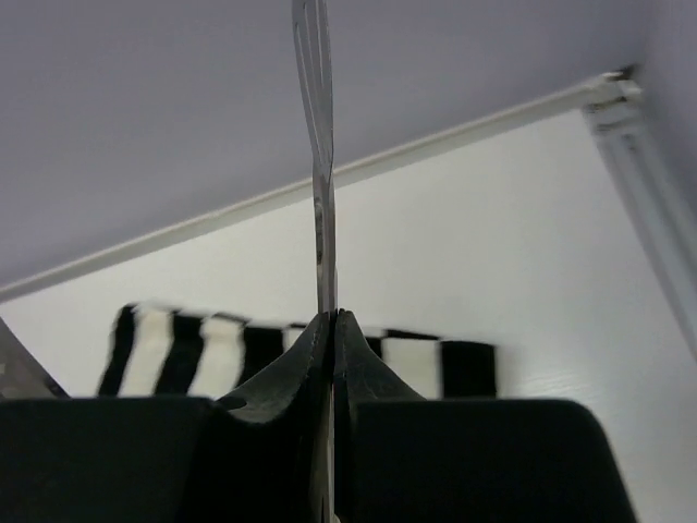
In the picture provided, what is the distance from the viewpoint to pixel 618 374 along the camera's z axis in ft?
1.211

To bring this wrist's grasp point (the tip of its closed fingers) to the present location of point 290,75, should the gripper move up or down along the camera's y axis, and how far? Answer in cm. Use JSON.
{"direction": "up", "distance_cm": 20.1}

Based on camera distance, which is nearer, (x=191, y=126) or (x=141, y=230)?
(x=191, y=126)

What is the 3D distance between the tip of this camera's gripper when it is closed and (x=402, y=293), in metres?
0.320

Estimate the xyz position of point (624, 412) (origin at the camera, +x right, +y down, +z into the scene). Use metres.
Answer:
(0.231, 0.125, 0.359)

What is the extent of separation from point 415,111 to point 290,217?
0.655 ft

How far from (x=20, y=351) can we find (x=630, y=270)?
835 millimetres

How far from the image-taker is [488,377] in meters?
0.387

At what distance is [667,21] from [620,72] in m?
0.071

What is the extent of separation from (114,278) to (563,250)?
59.8 cm

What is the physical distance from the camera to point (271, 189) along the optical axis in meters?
0.584

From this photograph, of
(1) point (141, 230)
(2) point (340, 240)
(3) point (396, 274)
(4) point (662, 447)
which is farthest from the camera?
(1) point (141, 230)

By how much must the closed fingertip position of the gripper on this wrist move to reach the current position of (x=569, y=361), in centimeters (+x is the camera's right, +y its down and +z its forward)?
(20.3, 6.8, 23.6)

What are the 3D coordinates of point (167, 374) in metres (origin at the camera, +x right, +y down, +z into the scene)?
(-0.228, 0.137, 0.533)

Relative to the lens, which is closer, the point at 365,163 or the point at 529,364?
the point at 529,364

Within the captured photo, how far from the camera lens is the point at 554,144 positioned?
1.501 feet

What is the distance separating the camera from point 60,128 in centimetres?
43.2

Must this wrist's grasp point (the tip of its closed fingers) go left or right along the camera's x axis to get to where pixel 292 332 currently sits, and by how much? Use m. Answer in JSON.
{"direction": "left", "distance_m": 0.059}

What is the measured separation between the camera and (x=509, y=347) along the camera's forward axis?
0.407 m

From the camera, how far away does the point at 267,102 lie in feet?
1.448

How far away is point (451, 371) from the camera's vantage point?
0.407 m

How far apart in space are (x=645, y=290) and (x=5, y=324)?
0.887 m

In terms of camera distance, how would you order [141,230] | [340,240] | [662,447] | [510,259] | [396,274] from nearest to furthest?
[662,447] < [510,259] < [396,274] < [340,240] < [141,230]

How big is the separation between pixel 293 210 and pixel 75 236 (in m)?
0.345

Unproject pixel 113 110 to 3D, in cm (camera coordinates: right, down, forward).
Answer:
(-23.5, -15.2, 42.2)

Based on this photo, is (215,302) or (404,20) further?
(215,302)

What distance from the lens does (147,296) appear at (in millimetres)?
597
